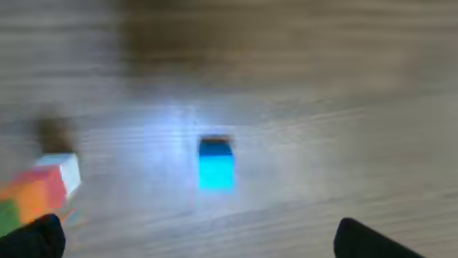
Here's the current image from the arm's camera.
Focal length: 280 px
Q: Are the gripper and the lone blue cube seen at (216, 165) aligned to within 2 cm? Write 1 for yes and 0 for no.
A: 0
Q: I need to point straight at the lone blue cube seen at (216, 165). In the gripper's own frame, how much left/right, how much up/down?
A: right 1.2 cm and down 3.6 cm
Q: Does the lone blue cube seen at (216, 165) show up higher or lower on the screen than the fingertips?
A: higher
